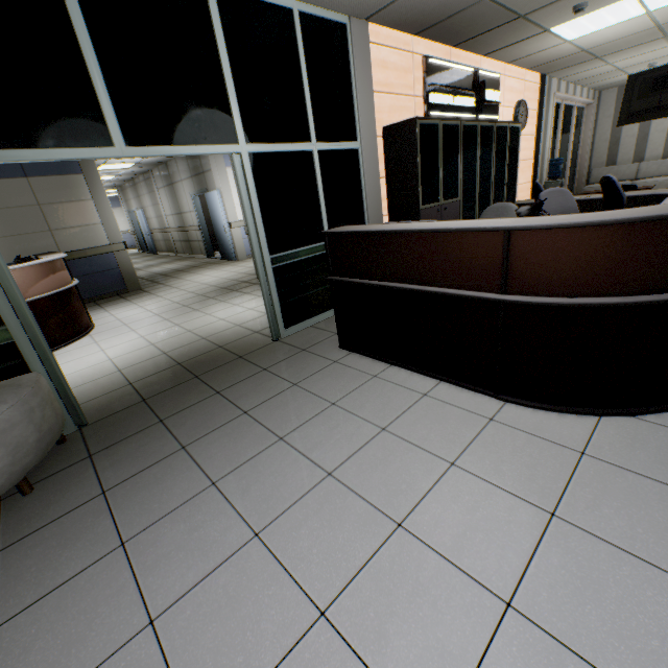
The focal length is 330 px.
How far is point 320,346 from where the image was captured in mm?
3650

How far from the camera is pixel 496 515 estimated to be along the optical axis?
5.21ft

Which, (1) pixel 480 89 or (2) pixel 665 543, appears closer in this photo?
(2) pixel 665 543

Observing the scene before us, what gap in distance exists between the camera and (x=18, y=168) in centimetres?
639

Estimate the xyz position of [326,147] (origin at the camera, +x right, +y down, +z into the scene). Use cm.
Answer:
(-9, -218, 390)

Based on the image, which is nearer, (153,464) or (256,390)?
(153,464)

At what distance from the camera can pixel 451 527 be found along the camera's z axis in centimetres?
156

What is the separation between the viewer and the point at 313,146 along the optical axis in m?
3.78

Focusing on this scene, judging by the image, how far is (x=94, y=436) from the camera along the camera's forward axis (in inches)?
104

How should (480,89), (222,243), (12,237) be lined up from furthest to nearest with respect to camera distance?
(222,243), (12,237), (480,89)

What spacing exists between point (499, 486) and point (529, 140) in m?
8.74

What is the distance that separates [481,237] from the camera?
2.06 m

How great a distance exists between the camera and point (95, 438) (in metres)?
2.62

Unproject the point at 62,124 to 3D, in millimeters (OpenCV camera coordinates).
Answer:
(-1925, -1482, 2365)

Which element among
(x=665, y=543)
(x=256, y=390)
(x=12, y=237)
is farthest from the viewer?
(x=12, y=237)

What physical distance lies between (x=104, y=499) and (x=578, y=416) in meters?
2.97

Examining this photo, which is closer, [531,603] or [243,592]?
[531,603]

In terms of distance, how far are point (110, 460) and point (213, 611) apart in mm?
1472

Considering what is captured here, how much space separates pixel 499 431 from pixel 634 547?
79 centimetres

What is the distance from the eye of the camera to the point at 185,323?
512cm

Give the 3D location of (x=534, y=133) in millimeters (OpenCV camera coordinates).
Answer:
(4697, -4697, 7809)

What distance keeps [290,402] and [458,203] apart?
4143 mm

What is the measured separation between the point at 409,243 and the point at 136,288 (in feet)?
25.6
